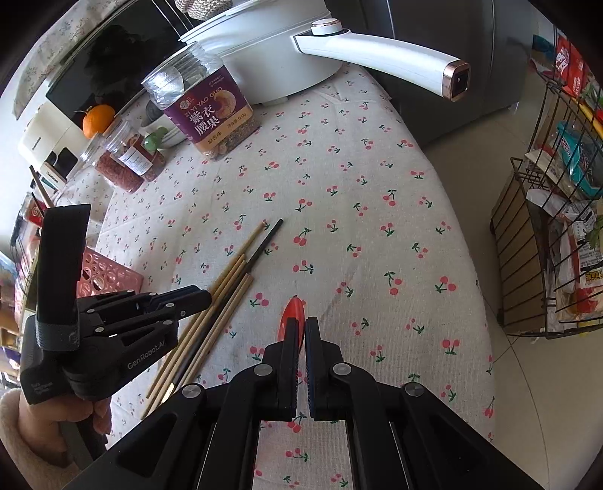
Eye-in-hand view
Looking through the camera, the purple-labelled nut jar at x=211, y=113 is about 22.5 cm away.
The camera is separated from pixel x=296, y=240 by 20.4 cm.
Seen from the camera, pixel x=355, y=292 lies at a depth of 17.1 cm.
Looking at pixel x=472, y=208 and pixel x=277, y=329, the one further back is pixel x=472, y=208.
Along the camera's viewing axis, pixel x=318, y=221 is 20.3 cm out.
